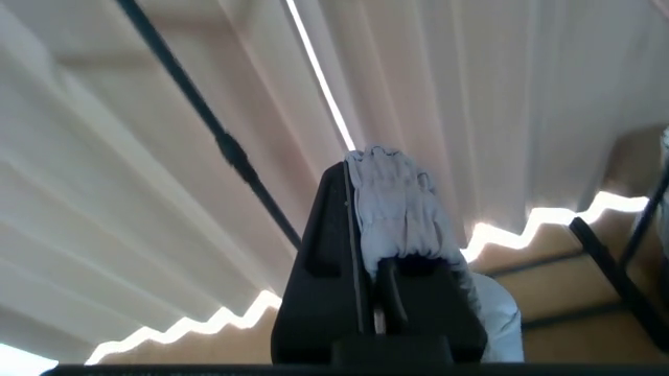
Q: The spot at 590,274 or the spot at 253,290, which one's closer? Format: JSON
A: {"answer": "spot at 590,274"}
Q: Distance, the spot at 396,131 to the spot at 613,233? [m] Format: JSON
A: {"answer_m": 0.764}
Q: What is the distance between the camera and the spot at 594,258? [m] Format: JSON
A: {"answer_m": 0.982}
